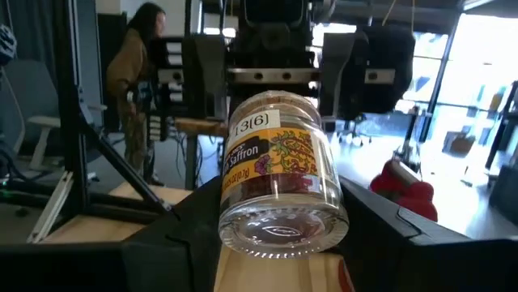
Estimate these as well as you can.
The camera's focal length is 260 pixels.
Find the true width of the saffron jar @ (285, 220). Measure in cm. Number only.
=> 3.5
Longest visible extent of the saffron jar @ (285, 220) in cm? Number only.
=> 5.7
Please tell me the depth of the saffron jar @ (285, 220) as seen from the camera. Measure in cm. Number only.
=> 7.2
